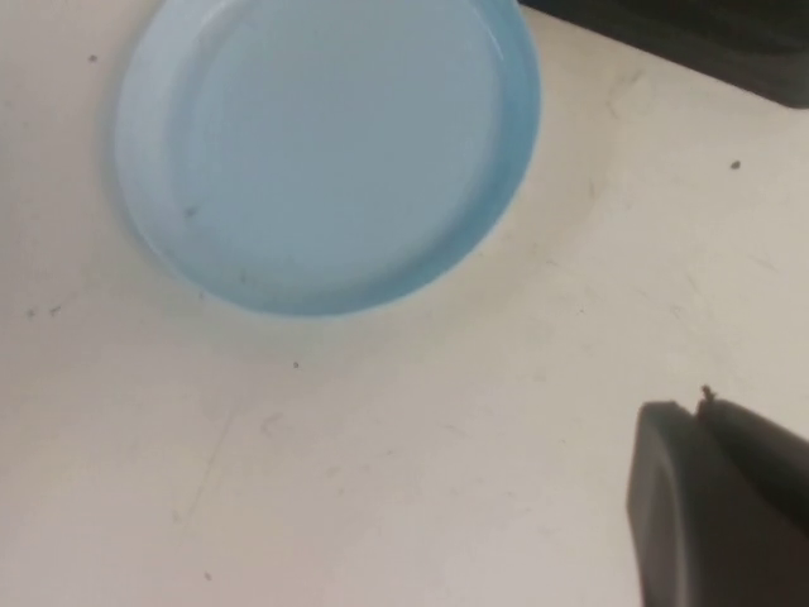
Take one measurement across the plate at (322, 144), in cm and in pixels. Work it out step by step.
Physical size ≈ 19.5 cm
Opposite edges: (111, 158), (531, 158)
Apparent size = 531 - 111 = 420 px
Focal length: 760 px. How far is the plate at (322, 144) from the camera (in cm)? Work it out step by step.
Distance = focal length × physical size / apparent size = 760 × 19.5 / 420 = 35.3 cm
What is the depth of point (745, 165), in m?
0.329
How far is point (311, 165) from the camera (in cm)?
35.9
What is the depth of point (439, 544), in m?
0.314
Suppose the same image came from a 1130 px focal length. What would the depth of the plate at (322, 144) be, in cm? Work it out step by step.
Distance = focal length × physical size / apparent size = 1130 × 19.5 / 420 = 52.5 cm
